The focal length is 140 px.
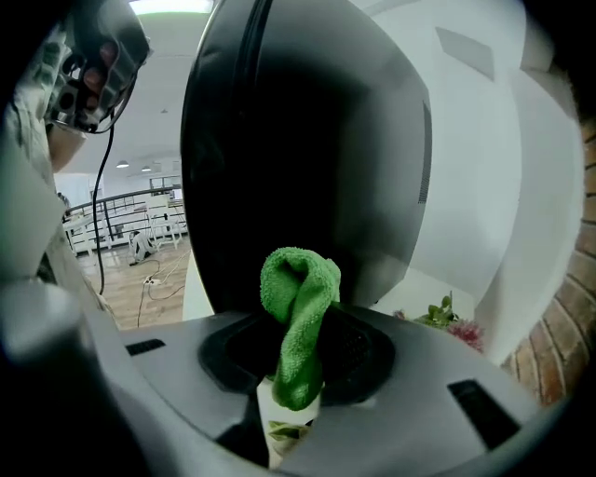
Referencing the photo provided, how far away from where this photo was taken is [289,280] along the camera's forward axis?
0.297 ft

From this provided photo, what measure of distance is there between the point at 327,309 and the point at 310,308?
0.014 meters

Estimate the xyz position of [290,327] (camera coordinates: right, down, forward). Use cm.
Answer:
(-0.6, 5.8, 7.8)

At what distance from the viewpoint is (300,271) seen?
0.092m

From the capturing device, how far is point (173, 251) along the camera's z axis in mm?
1861

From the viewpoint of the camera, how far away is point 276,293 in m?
0.084

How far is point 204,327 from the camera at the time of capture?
5.4 cm

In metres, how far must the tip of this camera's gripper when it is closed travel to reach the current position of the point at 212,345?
0.069

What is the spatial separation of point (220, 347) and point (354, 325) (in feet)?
0.211

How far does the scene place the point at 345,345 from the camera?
2.61 inches

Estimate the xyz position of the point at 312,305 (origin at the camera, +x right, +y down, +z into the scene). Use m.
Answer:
(0.008, 0.041, 0.077)

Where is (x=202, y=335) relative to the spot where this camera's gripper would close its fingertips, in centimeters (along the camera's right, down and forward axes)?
(-3.6, -0.8, -5.9)

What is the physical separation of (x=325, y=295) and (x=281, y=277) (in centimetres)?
2.9

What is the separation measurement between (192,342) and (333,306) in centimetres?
7.9

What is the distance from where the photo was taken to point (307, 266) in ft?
0.281

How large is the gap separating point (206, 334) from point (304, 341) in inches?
2.14

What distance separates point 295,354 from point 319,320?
0.027m

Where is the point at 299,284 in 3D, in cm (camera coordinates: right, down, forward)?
(0.0, 3.5, 9.3)

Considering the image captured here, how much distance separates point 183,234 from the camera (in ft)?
8.233

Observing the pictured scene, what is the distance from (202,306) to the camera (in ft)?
0.766
